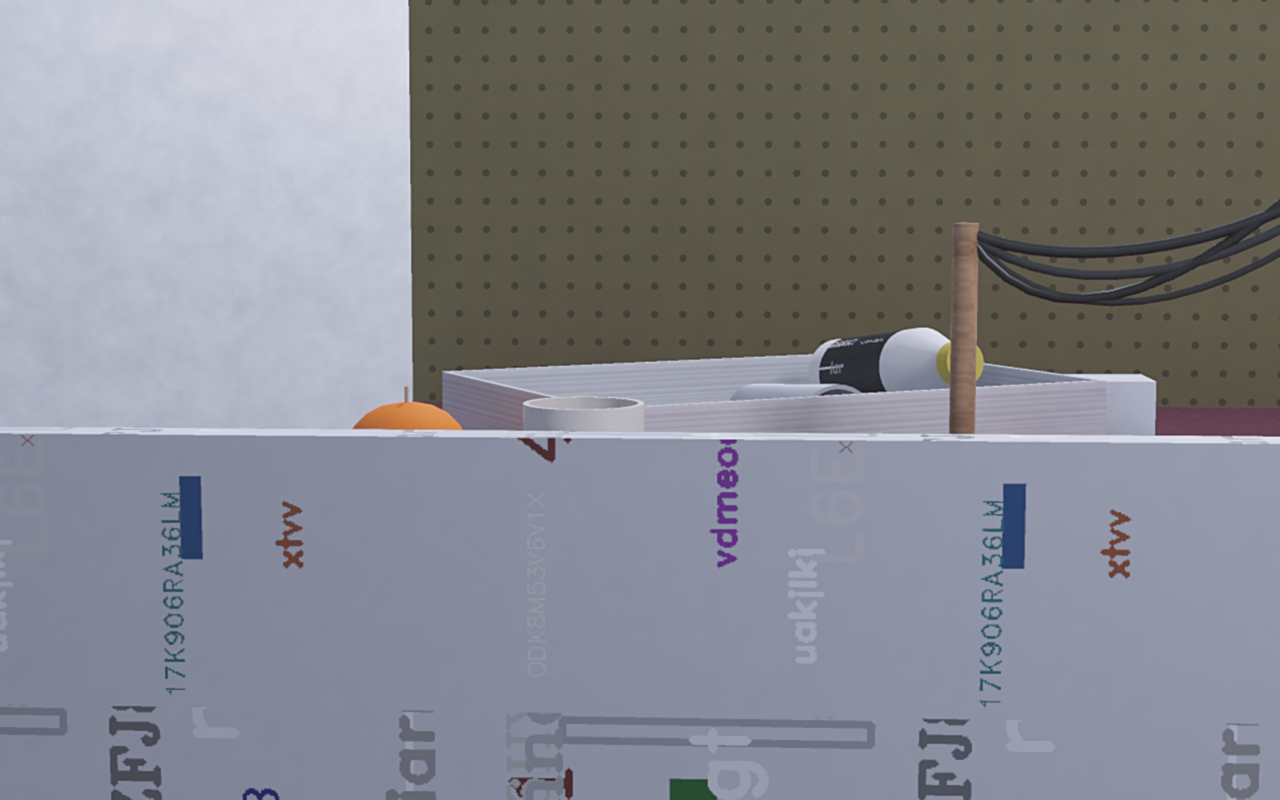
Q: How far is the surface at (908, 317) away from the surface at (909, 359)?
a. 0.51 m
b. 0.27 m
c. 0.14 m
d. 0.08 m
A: a. 0.51 m
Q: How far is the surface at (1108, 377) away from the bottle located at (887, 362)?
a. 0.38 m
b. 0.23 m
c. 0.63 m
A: b. 0.23 m
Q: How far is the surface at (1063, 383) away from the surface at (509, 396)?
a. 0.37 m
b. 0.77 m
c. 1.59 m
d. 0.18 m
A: a. 0.37 m
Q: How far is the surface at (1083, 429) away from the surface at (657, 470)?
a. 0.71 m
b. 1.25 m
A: a. 0.71 m
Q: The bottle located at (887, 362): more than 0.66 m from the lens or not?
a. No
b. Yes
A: b. Yes
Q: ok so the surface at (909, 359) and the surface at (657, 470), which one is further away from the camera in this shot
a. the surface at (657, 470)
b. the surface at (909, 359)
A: b. the surface at (909, 359)
